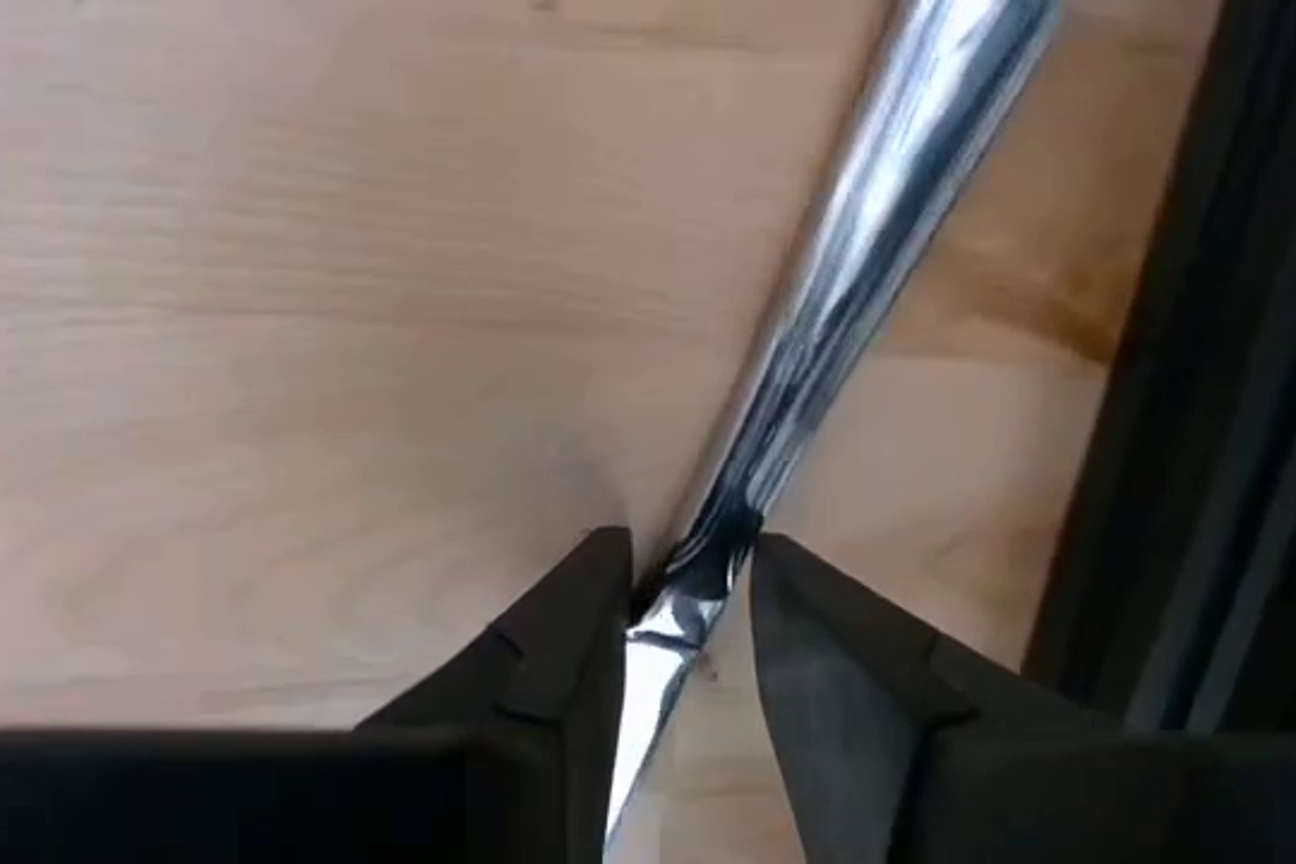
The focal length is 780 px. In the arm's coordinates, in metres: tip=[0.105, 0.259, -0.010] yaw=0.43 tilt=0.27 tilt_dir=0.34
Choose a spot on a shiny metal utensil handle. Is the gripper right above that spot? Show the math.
Shiny metal utensil handle: pixel (874, 229)
Where the gripper would land: (696, 568)
Gap right in the image ≈ 0.022 m
Gap up in the image ≈ 0.045 m
Image right, in the arm's axes = (cos(yaw), sin(yaw)) = (cos(0.43), sin(0.43)) = (0.909, 0.417)
Image up, in the arm's axes = (-sin(yaw), cos(yaw)) = (-0.417, 0.909)
Move = gap right × image right + gap up × image up = 0.022 × (0.909, 0.417) + 0.045 × (-0.417, 0.909) = (0.001, 0.050) m
Goal = tip + move = (0.105, 0.259) + (0.001, 0.050) = (0.106, 0.309) m
Distance to move = √(0.001² + 0.050²) = 0.050 m
Lined up (within 0.02 m)? 0.050 ≥ 0.02, so no
